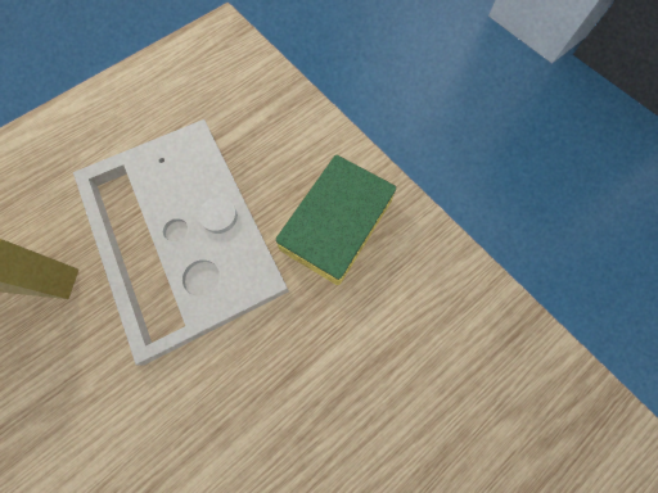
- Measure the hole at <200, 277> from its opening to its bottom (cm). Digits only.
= 0.7
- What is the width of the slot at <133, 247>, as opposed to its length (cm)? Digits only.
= 3.3
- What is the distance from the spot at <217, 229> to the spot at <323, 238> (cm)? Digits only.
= 8.9
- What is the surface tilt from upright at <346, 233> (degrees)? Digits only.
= 90
